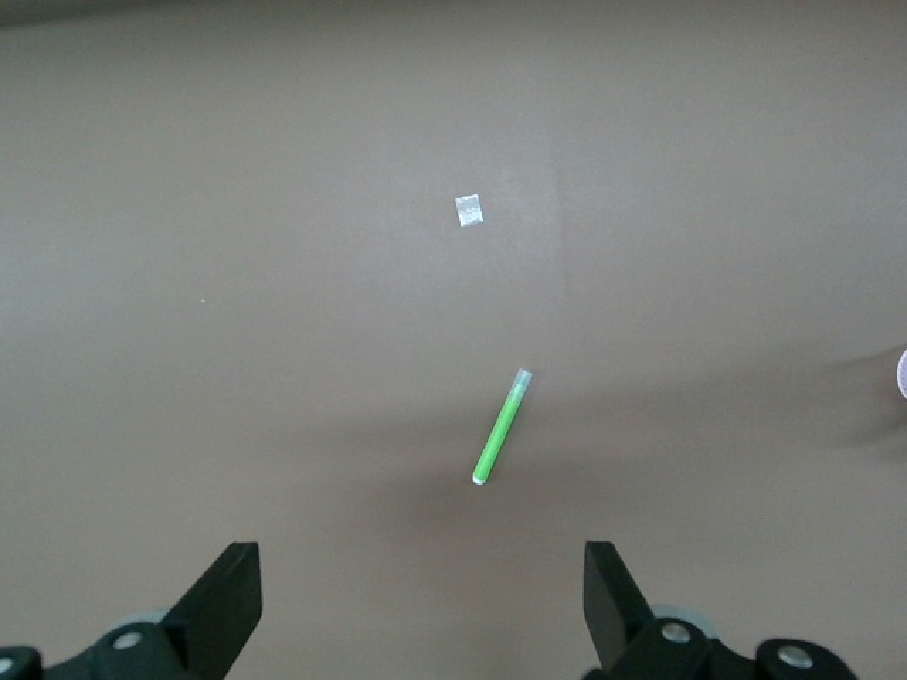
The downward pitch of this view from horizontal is 82°.
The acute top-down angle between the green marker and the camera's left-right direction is 67°.
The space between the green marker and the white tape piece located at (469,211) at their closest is 152 millimeters.
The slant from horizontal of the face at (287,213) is 0°.
